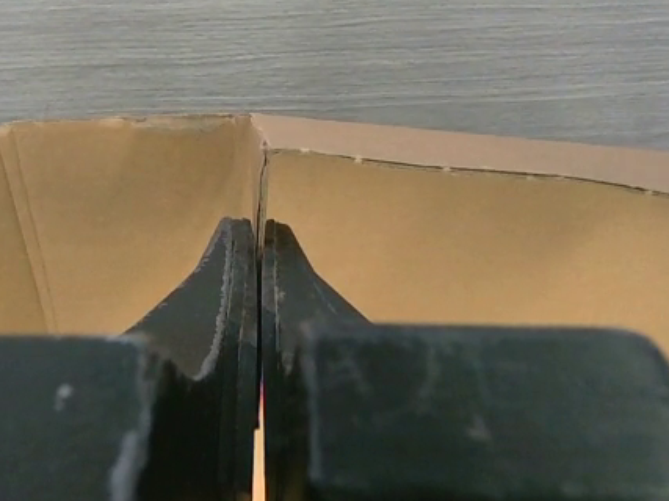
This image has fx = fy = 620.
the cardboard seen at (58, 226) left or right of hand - Left
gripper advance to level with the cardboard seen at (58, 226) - 2.9 centimetres
